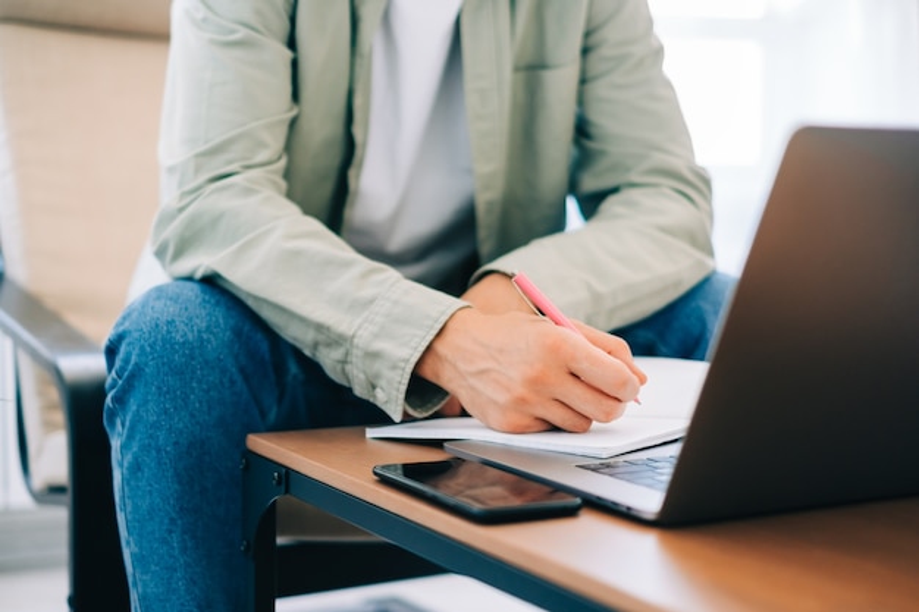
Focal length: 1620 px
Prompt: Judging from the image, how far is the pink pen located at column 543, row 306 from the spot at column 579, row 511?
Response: 10.7 in

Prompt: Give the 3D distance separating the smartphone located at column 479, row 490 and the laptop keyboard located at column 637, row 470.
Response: 4.5 in

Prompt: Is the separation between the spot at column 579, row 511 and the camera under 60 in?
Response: yep

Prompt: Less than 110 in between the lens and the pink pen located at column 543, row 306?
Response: yep

